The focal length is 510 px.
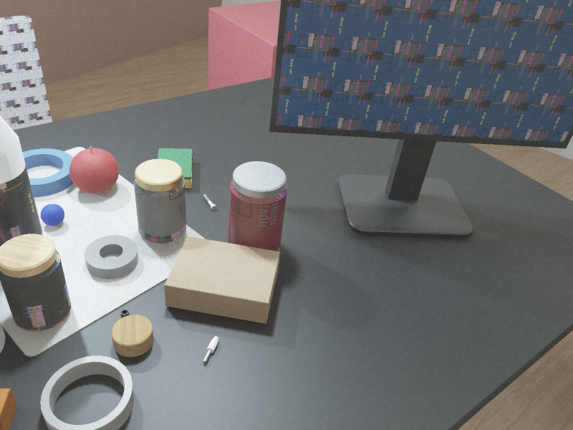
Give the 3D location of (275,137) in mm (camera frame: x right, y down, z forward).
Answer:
(-23, -162, 1063)

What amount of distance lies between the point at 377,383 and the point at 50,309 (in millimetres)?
402

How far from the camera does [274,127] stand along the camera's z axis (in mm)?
792

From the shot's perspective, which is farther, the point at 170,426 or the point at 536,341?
the point at 536,341

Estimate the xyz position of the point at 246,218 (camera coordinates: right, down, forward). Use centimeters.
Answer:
(-5.6, 0.5, 69.8)

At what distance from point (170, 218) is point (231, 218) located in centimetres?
9.3

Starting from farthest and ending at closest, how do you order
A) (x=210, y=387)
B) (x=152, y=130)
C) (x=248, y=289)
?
(x=152, y=130) → (x=248, y=289) → (x=210, y=387)

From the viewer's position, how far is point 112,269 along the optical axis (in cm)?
69.2

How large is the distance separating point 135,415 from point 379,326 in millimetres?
328

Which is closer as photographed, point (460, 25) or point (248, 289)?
point (248, 289)

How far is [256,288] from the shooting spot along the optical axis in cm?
65.9

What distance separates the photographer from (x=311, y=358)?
0.63 metres

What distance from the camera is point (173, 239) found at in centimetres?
76.6

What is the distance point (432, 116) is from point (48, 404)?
0.65 meters

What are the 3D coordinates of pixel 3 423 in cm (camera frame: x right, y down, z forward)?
(-28.5, 21.0, 50.8)

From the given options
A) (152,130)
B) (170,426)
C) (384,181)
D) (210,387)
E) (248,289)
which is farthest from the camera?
(152,130)

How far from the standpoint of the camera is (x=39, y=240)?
59.2 centimetres

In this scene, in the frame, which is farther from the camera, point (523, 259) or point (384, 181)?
point (384, 181)

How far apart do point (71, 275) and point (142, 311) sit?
0.12m

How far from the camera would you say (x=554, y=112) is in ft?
2.66

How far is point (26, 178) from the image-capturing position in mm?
638

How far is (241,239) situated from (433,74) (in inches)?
14.83

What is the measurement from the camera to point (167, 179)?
0.71 metres
